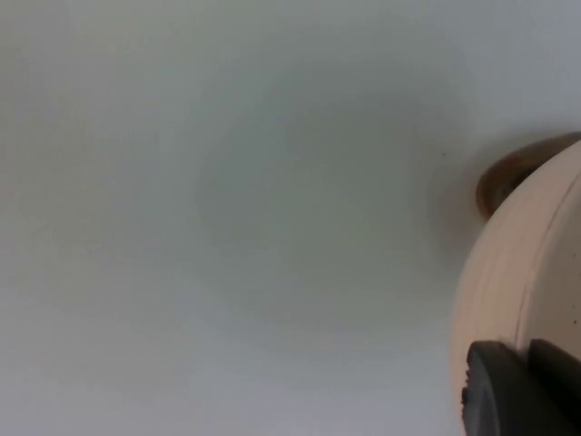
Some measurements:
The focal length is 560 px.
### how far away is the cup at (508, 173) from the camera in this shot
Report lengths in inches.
Approximately 11.7 in.

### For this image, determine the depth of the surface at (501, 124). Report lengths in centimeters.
Approximately 30.4 cm.

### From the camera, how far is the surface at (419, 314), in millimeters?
Approximately 288 mm.

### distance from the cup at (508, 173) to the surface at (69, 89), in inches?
Approximately 8.7 in.

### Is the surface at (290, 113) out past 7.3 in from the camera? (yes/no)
Yes.

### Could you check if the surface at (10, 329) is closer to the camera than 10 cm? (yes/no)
No.

